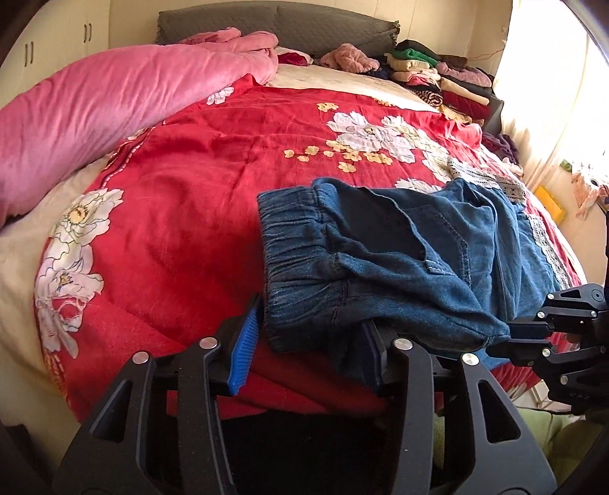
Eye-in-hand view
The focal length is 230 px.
pixel x=254, y=55 depth estimate (cm) = 68
camera depth of pixel x=125, y=294 (cm) = 13
pixel x=485, y=190 distance to camera (cm) = 27
